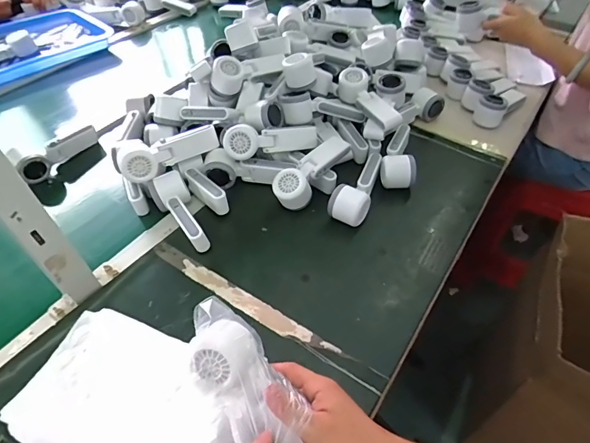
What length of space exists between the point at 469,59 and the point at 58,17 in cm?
120.4

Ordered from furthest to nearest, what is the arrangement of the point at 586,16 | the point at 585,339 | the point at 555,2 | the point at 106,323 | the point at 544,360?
the point at 555,2, the point at 585,339, the point at 586,16, the point at 544,360, the point at 106,323

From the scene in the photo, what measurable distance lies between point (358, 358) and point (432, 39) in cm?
85.6

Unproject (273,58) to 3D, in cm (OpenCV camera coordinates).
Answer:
(-4.2, -33.2, 82.2)

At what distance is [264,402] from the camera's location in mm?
363

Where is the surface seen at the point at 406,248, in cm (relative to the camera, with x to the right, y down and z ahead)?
(18.1, 4.5, 64.2)

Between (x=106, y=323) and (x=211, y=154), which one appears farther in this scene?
(x=211, y=154)

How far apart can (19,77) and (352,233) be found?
0.94 meters

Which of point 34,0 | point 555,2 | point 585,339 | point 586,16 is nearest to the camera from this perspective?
point 586,16

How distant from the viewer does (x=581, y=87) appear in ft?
2.67

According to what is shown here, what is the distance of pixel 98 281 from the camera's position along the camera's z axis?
603 millimetres

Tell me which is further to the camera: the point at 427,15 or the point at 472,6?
the point at 427,15

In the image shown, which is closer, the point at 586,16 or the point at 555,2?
the point at 586,16

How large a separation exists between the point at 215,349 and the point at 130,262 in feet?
1.06

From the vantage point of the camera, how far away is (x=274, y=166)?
28.28 inches

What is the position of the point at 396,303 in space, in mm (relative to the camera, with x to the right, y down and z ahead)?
(145, 117, 567)

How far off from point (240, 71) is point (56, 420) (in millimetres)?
615

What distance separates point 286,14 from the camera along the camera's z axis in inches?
35.63

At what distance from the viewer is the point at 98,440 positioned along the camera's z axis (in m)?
0.42

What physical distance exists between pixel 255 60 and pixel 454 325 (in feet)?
3.62

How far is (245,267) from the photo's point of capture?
2.047ft

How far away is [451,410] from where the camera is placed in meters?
1.16

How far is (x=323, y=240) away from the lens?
65.1 cm
